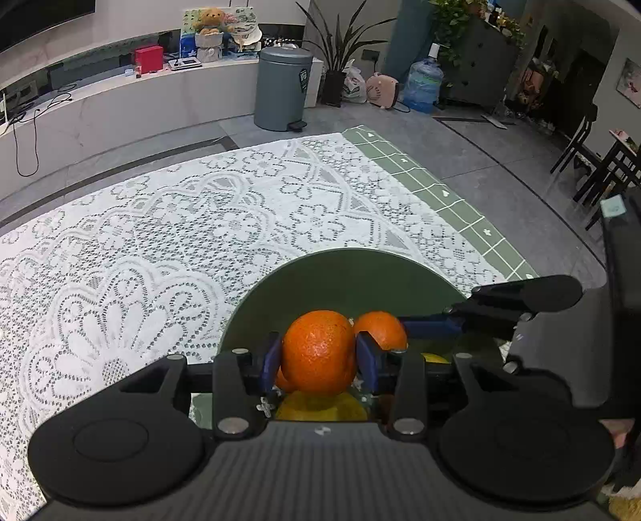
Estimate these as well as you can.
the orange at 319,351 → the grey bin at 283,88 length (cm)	135.1
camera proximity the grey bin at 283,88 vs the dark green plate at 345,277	dark green plate
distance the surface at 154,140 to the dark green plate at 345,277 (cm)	135.8
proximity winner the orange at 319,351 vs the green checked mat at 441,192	orange
